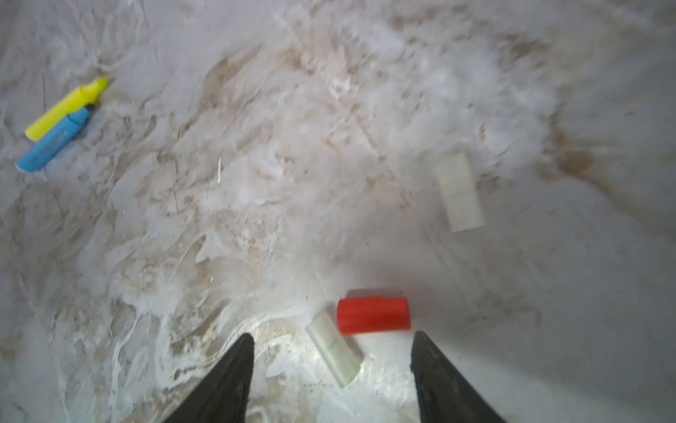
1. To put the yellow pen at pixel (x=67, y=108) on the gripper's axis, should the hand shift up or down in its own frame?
up
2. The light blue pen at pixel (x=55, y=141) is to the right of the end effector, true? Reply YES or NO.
NO
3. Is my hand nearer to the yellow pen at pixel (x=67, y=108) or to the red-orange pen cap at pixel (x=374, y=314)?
the red-orange pen cap
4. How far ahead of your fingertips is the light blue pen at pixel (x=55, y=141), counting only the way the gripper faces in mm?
about 181 mm
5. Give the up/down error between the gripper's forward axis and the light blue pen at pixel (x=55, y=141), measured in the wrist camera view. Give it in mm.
up: 38 mm
